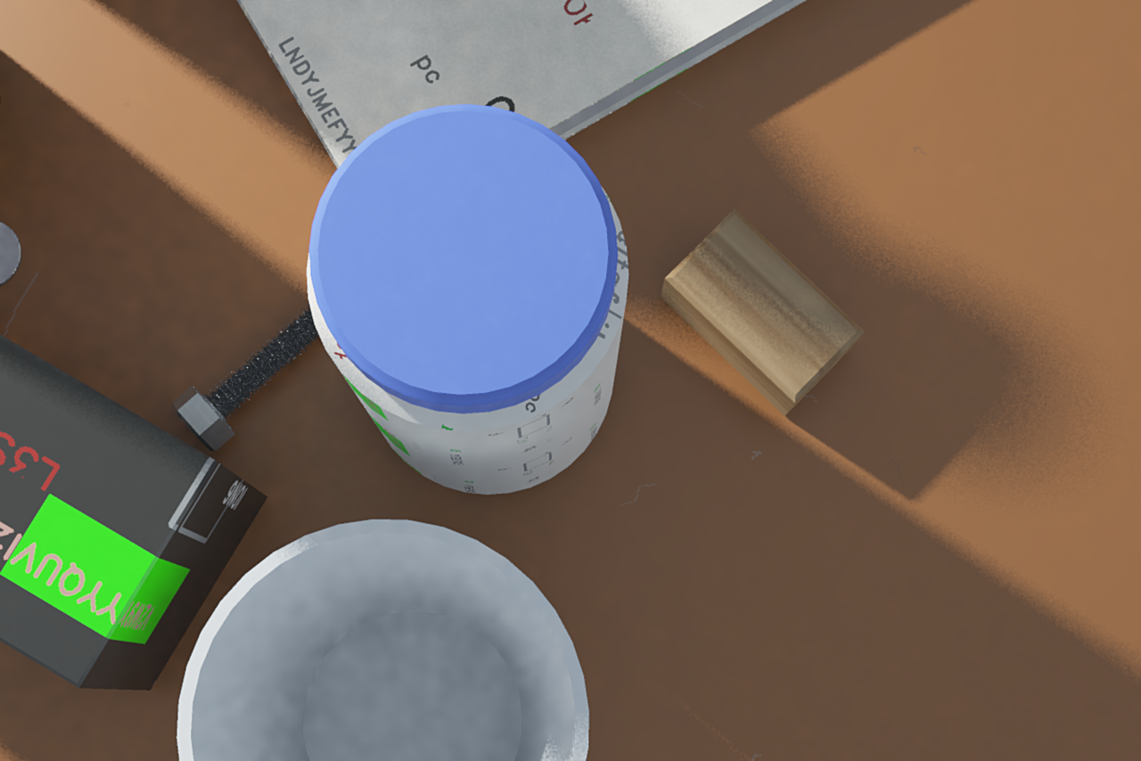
The distance from the camera to the bolt at <242, 384> is 0.539 meters.
The block at <759, 312> has a depth from the camera of 0.526 meters.
From where the picture was taken, the jar at <471, 294> is about 0.400 meters away.
Between the spot at pixel <385, 523> and the spot at pixel <1112, 656>, the nearer to the camera turns out to be the spot at pixel <385, 523>.
